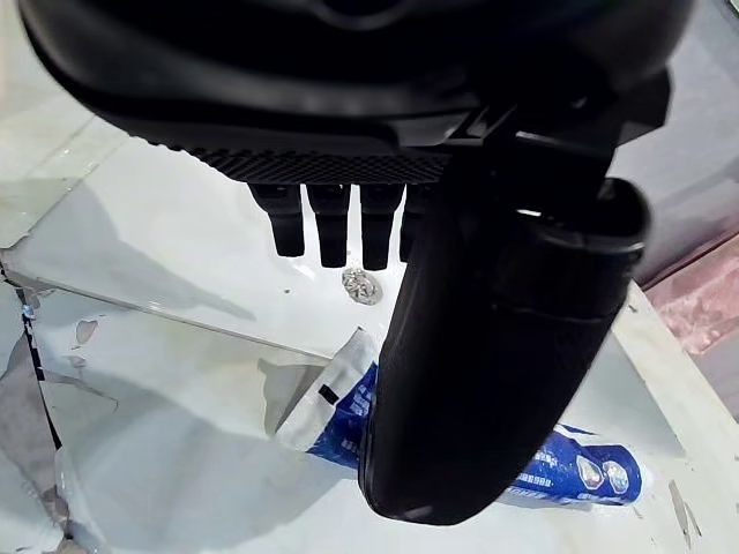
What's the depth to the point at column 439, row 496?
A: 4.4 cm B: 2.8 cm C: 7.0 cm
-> C
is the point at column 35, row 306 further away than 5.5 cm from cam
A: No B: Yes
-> B
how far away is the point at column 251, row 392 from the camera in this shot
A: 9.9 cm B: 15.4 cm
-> B
